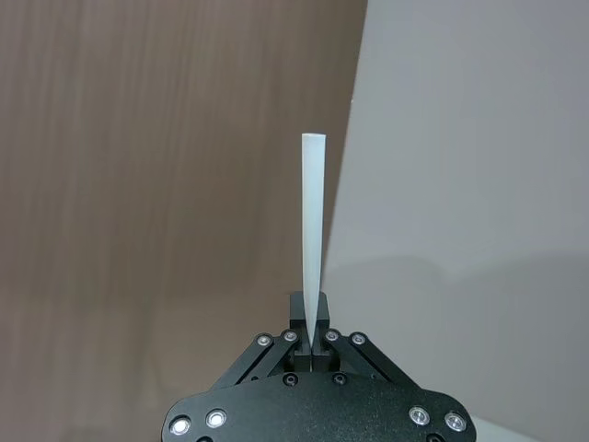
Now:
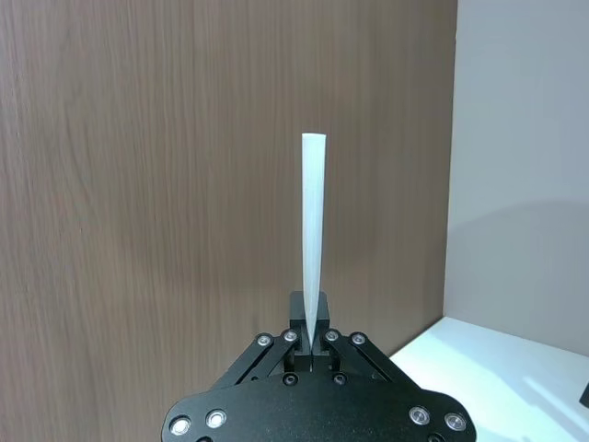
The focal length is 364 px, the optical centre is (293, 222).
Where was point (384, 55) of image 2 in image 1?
[271, 92]
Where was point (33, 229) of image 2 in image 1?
out of view
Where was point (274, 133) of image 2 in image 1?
[139, 130]
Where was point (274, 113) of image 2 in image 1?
[144, 110]
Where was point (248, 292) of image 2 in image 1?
[69, 299]
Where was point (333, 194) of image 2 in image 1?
[195, 211]
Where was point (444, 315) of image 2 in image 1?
hidden
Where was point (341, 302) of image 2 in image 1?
[183, 326]
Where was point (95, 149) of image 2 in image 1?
out of view
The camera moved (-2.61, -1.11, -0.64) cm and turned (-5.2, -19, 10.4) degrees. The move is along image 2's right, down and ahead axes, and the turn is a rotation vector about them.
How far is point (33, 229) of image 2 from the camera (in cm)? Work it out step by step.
In image 1: out of view, so can't triangulate
Depth by eye ≈ 24.7 cm
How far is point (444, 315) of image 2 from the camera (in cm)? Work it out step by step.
In image 1: hidden, so can't triangulate
Depth by eye ≈ 77.5 cm
